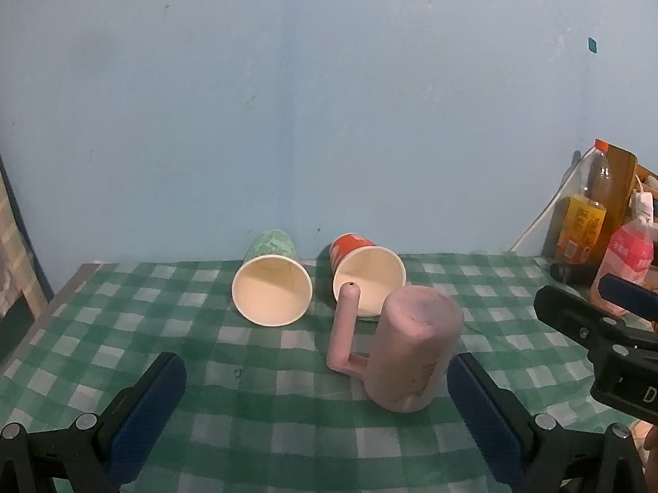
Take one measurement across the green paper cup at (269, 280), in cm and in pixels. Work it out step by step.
True size: about 8.5 cm
Opposite edges: (232, 299), (301, 266)
Apparent size = sqrt((301 - 232)^2 + (299 - 266)^2) = 76 px
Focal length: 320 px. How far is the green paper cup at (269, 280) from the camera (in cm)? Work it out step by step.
Depth = focal length * true size / apparent size = 320 * 8.5 / 76 = 35.8 cm
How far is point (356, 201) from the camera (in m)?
0.461
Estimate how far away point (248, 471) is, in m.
0.199
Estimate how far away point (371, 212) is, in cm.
47.2
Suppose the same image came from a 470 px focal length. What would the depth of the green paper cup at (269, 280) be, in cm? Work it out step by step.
Depth = focal length * true size / apparent size = 470 * 8.5 / 76 = 52.6 cm
